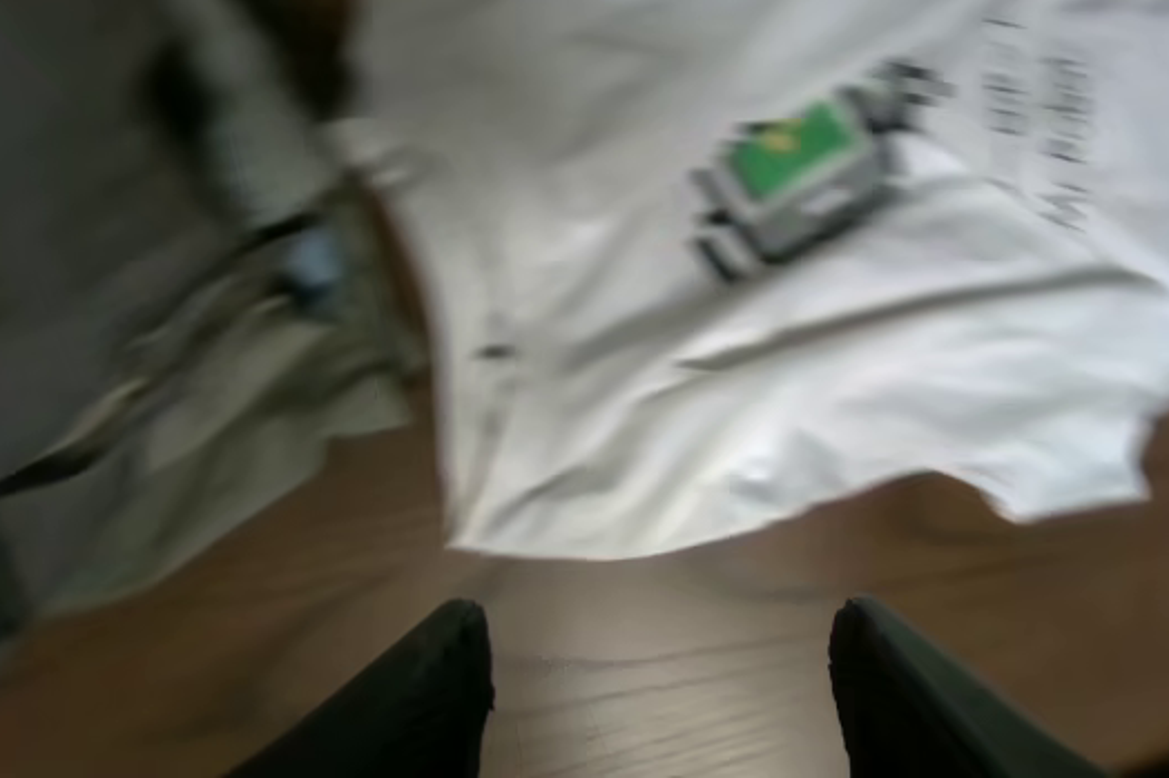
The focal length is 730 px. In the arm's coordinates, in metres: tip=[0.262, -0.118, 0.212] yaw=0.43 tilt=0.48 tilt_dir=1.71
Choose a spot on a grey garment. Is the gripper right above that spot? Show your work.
Grey garment: at (85, 235)
Where the gripper would land: (584, 457)
Gap right in the image ≈ -0.140 m
Gap up in the image ≈ 0.072 m
Image right, in the arm's axes = (cos(yaw), sin(yaw)) = (cos(0.43), sin(0.43)) = (0.909, 0.417)
Image up, in the arm's axes = (-sin(yaw), cos(yaw)) = (-0.417, 0.909)
Move = gap right * image right + gap up * image up = -0.140 * (0.909, 0.417) + 0.072 * (-0.417, 0.909) = (-0.157, 0.007) m
Goal = tip + move = (0.262, -0.118) + (-0.157, 0.007) = (0.105, -0.111) m
Distance to move = sqrt((-0.157)^2 + 0.007^2) = 0.157 m
Lined up (within 0.02 m)? 0.157 >= 0.02, so no
